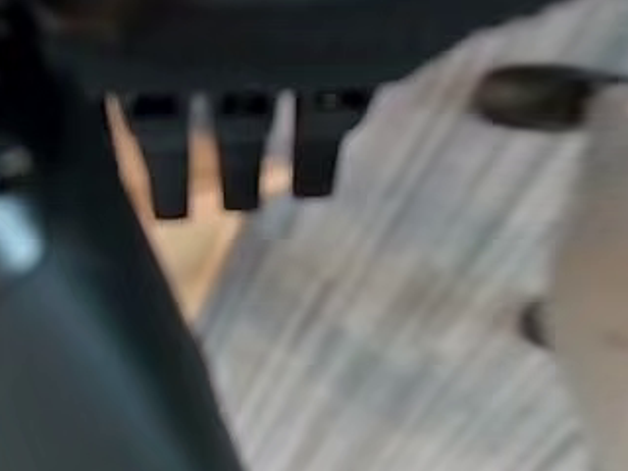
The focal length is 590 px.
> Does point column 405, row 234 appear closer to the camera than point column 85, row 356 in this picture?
no
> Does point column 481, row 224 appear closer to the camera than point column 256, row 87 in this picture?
no
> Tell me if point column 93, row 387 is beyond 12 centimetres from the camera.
no
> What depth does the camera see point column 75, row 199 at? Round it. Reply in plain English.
From the viewpoint of this photo, point column 75, row 199 is 6 centimetres away.
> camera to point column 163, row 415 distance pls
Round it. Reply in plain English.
Point column 163, row 415 has a depth from the camera of 7 centimetres.
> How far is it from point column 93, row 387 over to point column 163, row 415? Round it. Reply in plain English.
distance from point column 93, row 387 to point column 163, row 415 is roughly 1 centimetre
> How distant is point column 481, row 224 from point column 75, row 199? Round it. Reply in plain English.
The segment joining point column 75, row 199 and point column 481, row 224 has a length of 68 centimetres.
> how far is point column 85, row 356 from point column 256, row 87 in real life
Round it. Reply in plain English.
distance from point column 256, row 87 to point column 85, row 356 is roughly 4 centimetres
